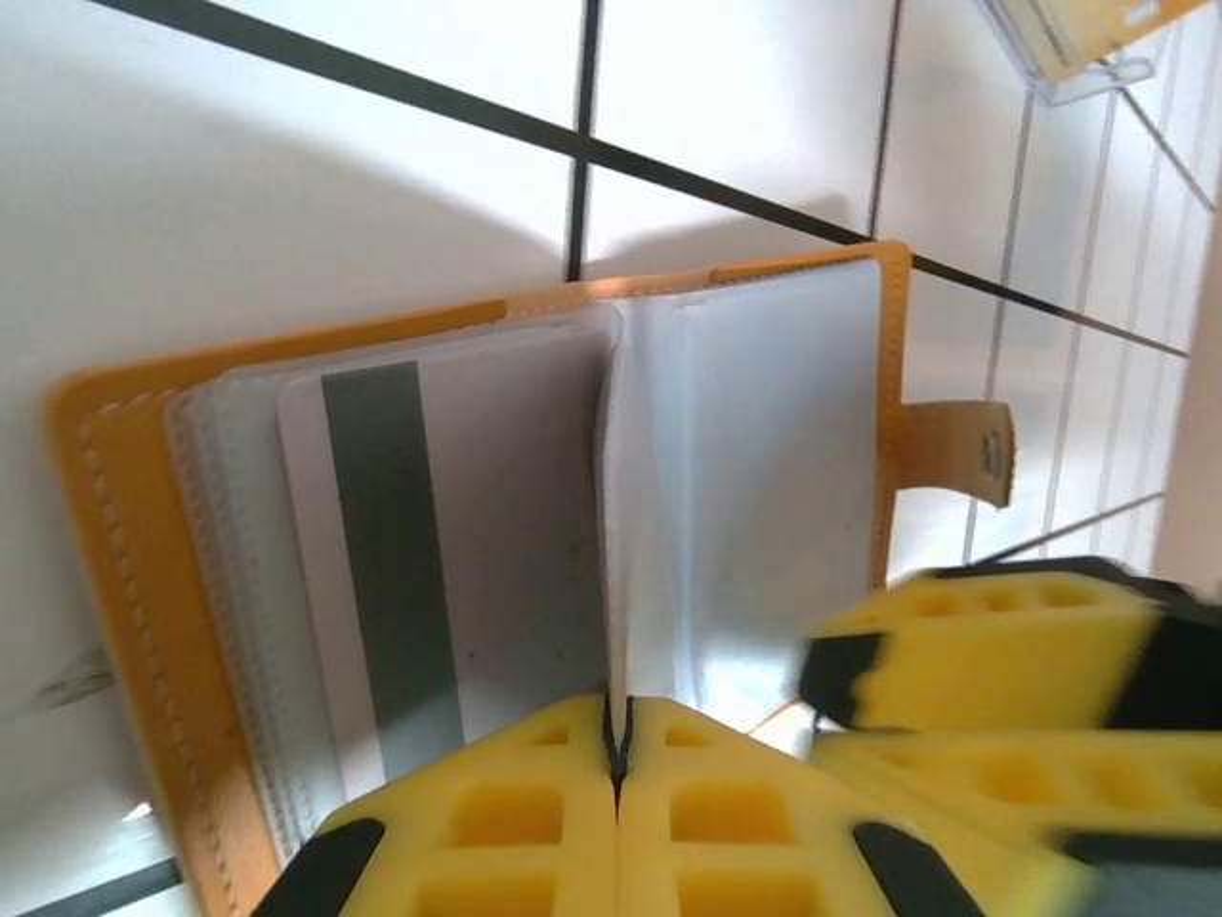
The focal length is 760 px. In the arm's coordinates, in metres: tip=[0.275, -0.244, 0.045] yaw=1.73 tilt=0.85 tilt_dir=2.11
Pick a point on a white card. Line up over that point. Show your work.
White card: pixel (440, 554)
Where the gripper would land: (489, 672)
Error right in the image ≈ -0.007 m
Error up in the image ≈ 0.019 m
Image right, in the arm's axes = (cos(yaw), sin(yaw)) = (cos(1.73), sin(1.73)) = (-0.159, 0.987)
Image up, in the arm's axes = (-sin(yaw), cos(yaw)) = (-0.987, -0.159)
Move = error right × image right + error up × image up = -0.007 × (-0.159, 0.987) + 0.019 × (-0.987, -0.159) = (-0.018, -0.010) m
Goal = tip + move = (0.275, -0.244) + (-0.018, -0.010) = (0.257, -0.254) m
Length of the move = √((-0.018)² + (-0.010)²) = 0.021 m
Lined up before moving (within 0.02 m)? 0.021 ≥ 0.02, so no
